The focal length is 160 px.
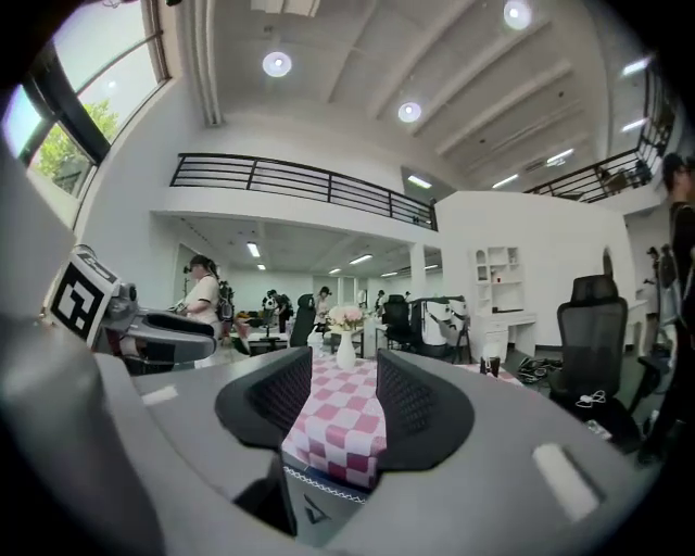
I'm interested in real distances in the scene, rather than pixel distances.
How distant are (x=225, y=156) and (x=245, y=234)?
5.776 ft

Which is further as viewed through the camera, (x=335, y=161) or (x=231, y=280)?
(x=231, y=280)

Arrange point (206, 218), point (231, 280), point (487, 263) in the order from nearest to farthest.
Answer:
1. point (487, 263)
2. point (206, 218)
3. point (231, 280)

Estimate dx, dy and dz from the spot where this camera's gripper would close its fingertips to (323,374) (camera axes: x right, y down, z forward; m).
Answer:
(-0.104, 0.450, 0.612)

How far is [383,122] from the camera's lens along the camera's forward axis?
3.88 metres

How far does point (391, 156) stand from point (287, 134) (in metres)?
2.83

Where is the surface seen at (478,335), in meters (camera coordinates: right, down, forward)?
(2.097, 1.009, 2.076)

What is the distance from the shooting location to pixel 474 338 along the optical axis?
2.14m

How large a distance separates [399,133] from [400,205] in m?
2.72

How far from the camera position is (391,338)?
2.75 meters

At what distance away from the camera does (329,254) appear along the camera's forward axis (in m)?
5.27

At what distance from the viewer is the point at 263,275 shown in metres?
5.89

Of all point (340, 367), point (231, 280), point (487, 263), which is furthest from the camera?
point (231, 280)

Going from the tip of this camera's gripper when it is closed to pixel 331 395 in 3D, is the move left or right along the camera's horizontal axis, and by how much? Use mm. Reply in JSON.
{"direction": "left", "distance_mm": 46}

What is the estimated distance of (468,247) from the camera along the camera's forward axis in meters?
2.92

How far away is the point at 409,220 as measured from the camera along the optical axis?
3.91m

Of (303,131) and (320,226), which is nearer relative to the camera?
(320,226)

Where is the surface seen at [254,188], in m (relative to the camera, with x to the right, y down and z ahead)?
(-1.691, -1.542, 2.626)

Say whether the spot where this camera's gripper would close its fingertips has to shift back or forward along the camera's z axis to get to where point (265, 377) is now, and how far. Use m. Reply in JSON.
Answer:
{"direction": "back", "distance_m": 0.040}

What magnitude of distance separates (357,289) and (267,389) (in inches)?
256.57

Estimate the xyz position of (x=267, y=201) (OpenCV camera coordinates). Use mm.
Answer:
(-1273, -1141, 2408)

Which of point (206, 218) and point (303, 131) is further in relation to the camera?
point (303, 131)

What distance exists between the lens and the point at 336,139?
11.315 feet

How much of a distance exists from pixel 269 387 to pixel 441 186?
6.25 metres

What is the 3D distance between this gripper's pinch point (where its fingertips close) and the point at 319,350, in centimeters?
96.3

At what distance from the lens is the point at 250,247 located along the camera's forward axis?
358.4 centimetres

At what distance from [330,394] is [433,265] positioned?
522.4cm
